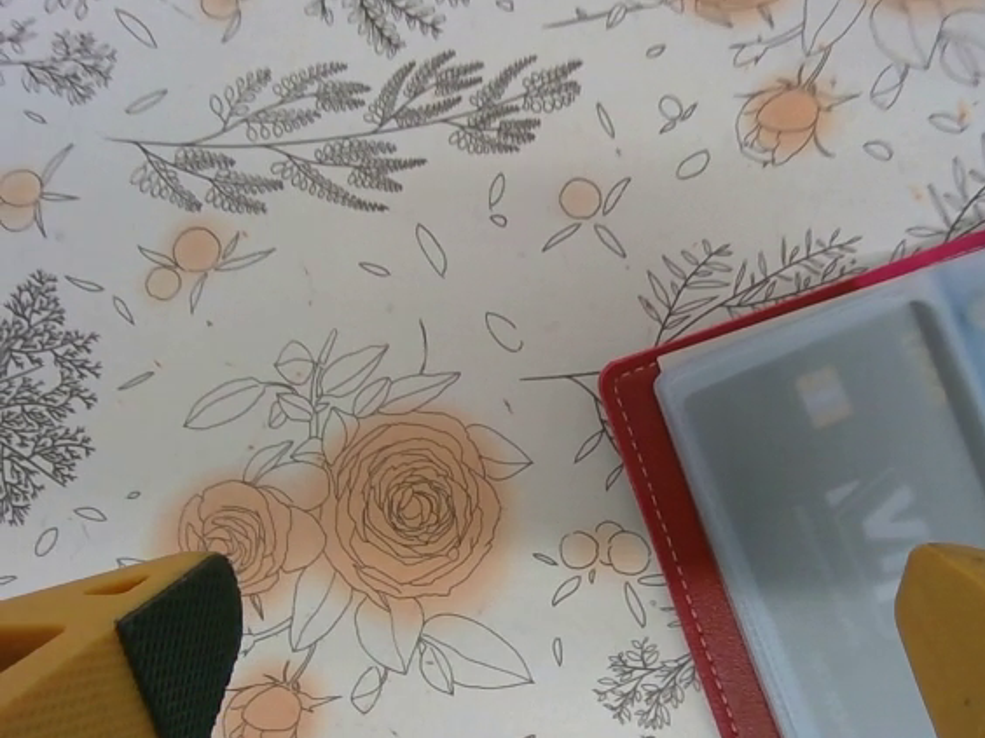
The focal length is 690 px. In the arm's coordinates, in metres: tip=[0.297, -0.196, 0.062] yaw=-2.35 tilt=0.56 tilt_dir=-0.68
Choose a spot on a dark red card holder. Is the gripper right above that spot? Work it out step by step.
Dark red card holder: pixel (723, 663)
Going straight down, the gripper lands at: (581, 519)
Gap right in the image ≈ 0.027 m
Gap up in the image ≈ -0.028 m
Image right, in the arm's axes = (cos(yaw), sin(yaw)) = (cos(-2.35), sin(-2.35)) = (-0.703, -0.711)
Image up, in the arm's axes = (-sin(yaw), cos(yaw)) = (0.711, -0.703)
Move = gap right · image right + gap up · image up = 0.027 · (-0.703, -0.711) + (-0.028) · (0.711, -0.703) = (-0.039, 0.000) m
New position = tip + move = (0.297, -0.196) + (-0.039, 0.000) = (0.258, -0.196) m
Distance to move = √((-0.039)² + 0.000²) = 0.039 m
Lined up (within 0.02 m)? 0.039 ≥ 0.02, so no
